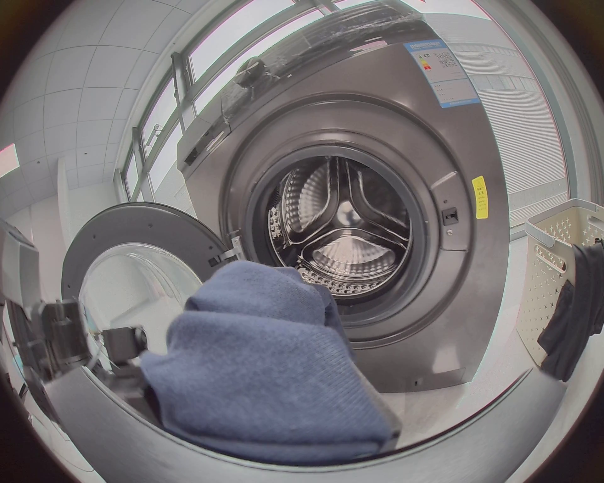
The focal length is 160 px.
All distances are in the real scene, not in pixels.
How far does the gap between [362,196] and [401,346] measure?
401 millimetres

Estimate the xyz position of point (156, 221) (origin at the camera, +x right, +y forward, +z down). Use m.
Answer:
(-0.276, 0.242, -0.035)

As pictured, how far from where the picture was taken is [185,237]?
271 millimetres

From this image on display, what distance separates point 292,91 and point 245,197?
0.198 meters

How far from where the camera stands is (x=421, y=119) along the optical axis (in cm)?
14.3

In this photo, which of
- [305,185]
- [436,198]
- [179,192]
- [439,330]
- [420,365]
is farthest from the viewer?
[179,192]

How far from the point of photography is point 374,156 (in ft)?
0.613

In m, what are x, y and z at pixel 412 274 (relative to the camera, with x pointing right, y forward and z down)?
(0.161, 0.213, 0.050)

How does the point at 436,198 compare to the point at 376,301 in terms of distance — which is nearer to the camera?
the point at 436,198

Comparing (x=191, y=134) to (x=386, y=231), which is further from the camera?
(x=386, y=231)

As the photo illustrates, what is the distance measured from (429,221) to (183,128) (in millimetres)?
1829

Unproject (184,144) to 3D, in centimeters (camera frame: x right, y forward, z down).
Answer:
(-28.8, 30.5, -23.4)

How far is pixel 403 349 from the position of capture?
25.1 centimetres

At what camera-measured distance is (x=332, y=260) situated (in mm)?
582

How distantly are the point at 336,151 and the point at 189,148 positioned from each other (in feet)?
1.082

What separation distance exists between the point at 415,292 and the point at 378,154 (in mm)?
210

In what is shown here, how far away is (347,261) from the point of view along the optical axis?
1.829 feet

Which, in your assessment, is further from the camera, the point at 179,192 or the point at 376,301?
the point at 179,192

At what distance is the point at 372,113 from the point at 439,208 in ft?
0.495

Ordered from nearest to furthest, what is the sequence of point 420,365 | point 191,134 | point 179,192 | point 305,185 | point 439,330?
point 439,330 < point 420,365 < point 191,134 < point 305,185 < point 179,192

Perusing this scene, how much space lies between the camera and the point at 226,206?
0.319 meters

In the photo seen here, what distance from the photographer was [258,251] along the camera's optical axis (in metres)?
0.332

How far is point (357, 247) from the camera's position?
535 millimetres
